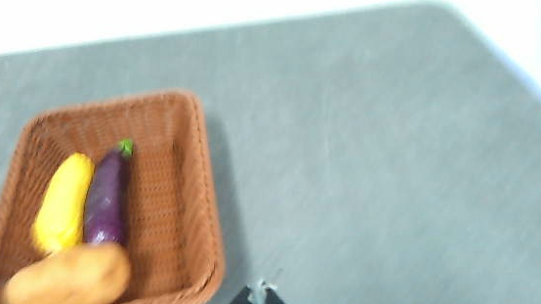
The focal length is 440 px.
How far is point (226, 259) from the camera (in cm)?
41.7
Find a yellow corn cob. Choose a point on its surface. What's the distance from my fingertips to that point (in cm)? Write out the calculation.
Where the fingertips would meet: at (261, 295), depth: about 13.4 cm
Yellow corn cob: at (57, 227), depth: about 38.1 cm
Ahead = object depth - fingertip depth = 38.1 - 13.4 = 24.7 cm
Right of the fingertips: about -17.6 cm
Down from the fingertips: about -1.2 cm
Distance = sqrt(ahead^2 + right^2 + down^2) = sqrt(24.7^2 + (-17.6)^2 + (-1.2)^2) = 30.4 cm
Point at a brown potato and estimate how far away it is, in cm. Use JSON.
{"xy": [83, 278], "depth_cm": 32.8}
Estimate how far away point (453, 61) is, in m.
0.630
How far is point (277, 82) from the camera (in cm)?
62.0
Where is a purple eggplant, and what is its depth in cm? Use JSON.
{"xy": [104, 206], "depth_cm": 39.7}
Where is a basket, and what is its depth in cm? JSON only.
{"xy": [174, 246], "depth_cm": 42.4}
